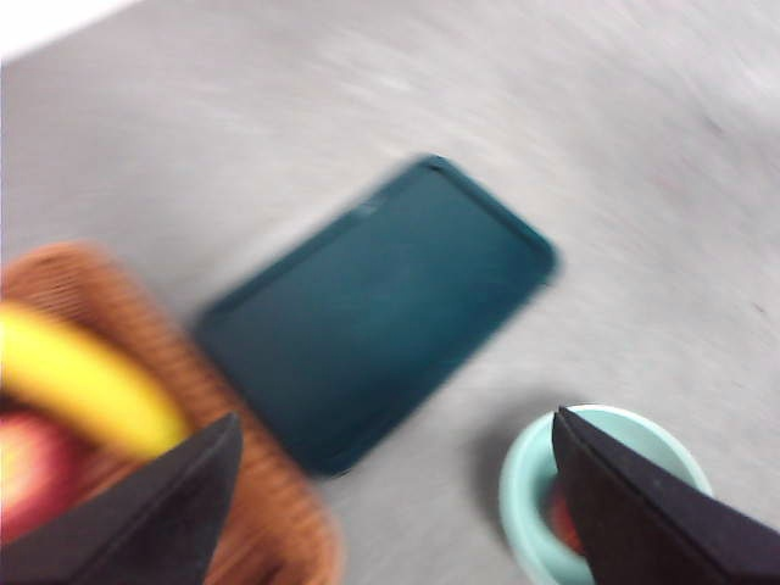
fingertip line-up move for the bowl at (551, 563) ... Right by 9.5 cm and down by 21.3 cm.
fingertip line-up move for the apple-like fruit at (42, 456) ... Left by 19.8 cm and down by 12.1 cm.
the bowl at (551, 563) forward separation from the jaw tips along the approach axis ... 16.5 cm.
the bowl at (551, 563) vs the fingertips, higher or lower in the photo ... Lower.
